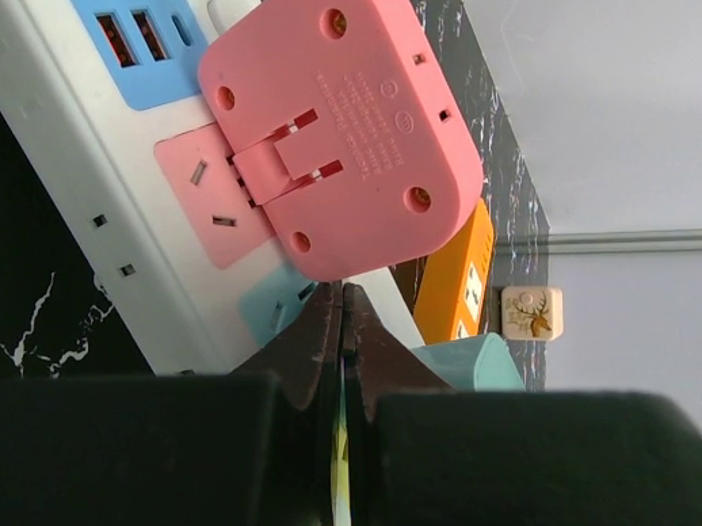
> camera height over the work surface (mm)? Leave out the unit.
142
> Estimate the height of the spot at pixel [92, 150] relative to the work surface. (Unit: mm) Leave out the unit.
43
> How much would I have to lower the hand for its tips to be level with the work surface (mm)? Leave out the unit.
67
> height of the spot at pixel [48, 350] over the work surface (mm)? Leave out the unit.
0
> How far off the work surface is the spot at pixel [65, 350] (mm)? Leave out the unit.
0
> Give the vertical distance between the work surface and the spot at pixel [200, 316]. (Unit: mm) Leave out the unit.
53
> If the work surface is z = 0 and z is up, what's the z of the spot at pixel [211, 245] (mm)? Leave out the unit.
52
